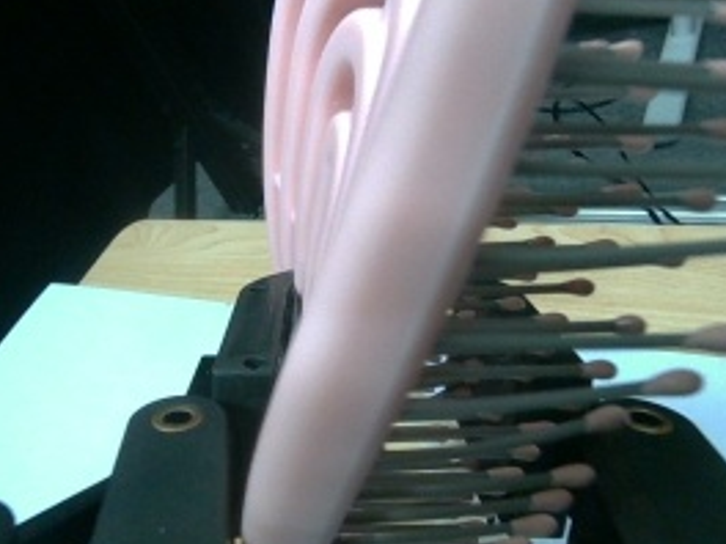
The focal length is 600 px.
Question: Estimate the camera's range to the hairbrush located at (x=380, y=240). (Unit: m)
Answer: 0.047 m

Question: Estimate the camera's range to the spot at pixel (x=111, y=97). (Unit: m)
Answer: 1.212 m

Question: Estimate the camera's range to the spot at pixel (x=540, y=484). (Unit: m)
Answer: 0.072 m

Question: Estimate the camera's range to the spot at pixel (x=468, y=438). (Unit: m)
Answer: 0.070 m

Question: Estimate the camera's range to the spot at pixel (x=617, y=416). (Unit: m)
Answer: 0.075 m

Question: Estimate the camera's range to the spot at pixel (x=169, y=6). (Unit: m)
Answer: 1.220 m

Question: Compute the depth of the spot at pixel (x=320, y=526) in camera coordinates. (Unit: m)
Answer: 0.059 m

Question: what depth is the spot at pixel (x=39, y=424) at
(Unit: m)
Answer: 0.367 m

